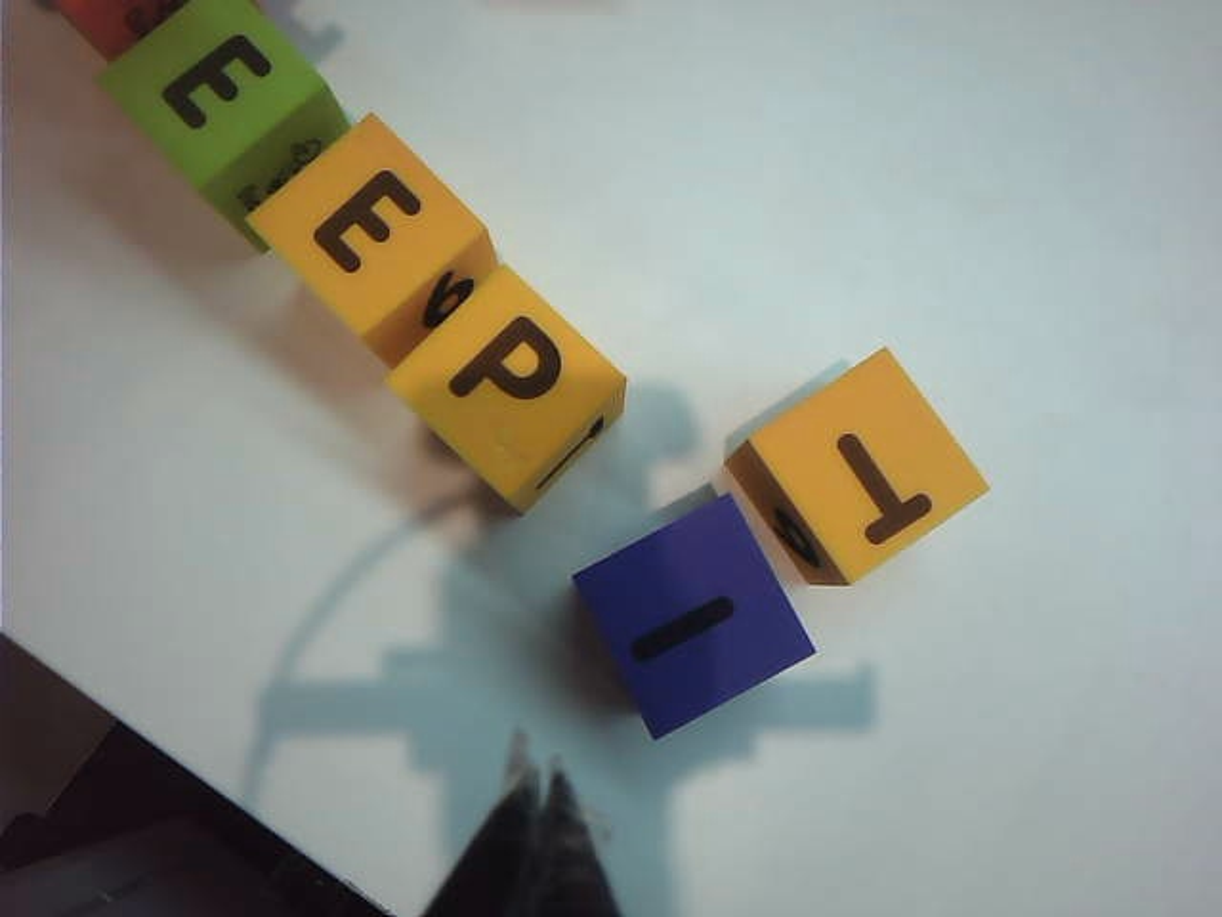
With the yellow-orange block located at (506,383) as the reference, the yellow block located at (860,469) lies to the right in the picture.
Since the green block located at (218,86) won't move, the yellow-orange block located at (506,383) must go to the left in the image to meet it.
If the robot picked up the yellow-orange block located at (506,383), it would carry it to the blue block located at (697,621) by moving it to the right in the frame.
